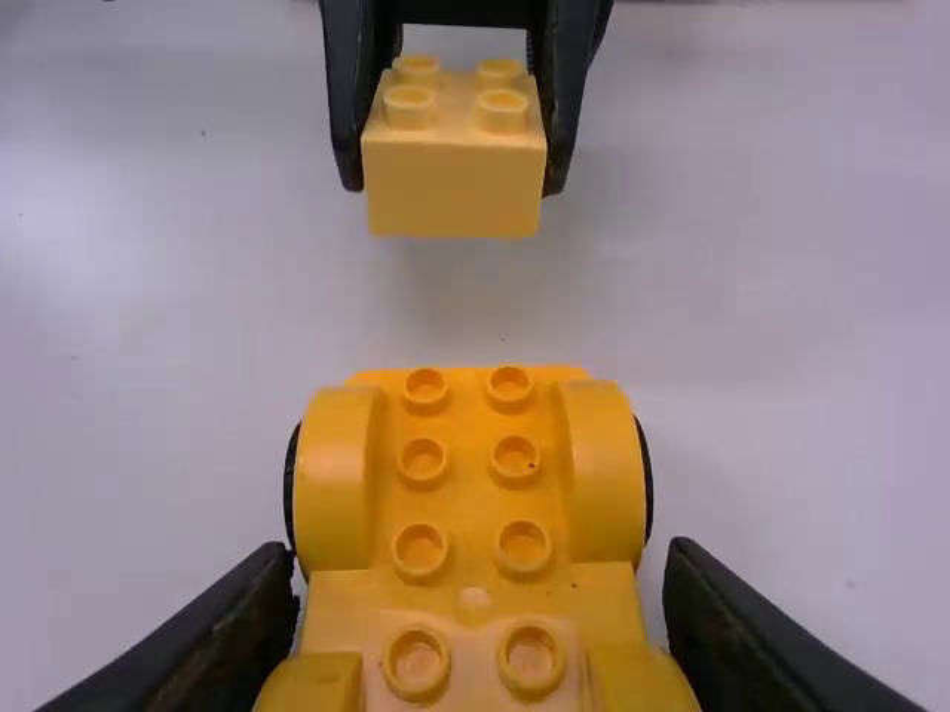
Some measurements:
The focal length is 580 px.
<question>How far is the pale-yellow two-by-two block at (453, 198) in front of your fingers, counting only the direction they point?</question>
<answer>Approx. 37 millimetres</answer>
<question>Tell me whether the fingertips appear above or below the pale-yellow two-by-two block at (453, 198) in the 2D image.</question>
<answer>Below</answer>
